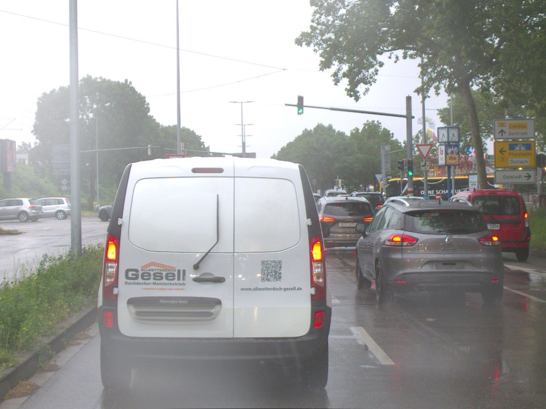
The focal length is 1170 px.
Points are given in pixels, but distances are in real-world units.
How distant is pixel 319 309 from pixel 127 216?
1.54 metres

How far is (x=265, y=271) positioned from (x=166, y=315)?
769 millimetres

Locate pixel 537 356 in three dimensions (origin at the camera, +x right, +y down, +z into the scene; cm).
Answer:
(922, 527, 4091)

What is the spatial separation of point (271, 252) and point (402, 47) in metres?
35.4

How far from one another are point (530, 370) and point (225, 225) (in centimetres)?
3429

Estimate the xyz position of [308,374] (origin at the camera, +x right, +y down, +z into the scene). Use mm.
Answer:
(261, 1235, 8540)

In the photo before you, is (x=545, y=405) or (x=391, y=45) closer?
(x=545, y=405)

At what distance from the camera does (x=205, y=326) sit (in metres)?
8.25

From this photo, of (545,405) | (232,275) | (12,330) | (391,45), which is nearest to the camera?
(232,275)

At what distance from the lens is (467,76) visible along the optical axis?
44645mm

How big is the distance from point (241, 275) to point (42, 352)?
2532mm

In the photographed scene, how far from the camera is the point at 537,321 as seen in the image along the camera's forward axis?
41.0m

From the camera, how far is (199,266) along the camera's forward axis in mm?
8249

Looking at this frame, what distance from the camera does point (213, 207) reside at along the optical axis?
8343 mm

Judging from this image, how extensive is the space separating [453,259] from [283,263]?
7376mm

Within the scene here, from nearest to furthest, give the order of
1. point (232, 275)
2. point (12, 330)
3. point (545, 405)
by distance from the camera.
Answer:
point (232, 275)
point (12, 330)
point (545, 405)

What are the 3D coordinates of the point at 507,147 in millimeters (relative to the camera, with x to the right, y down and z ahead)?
(8186, -1975, 40924)

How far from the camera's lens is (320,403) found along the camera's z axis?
27.5 ft

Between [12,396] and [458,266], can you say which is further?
[458,266]

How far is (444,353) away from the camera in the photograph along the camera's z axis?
15.3m

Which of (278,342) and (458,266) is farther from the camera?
(458,266)

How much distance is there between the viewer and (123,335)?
8277 millimetres

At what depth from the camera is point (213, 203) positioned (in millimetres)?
8343
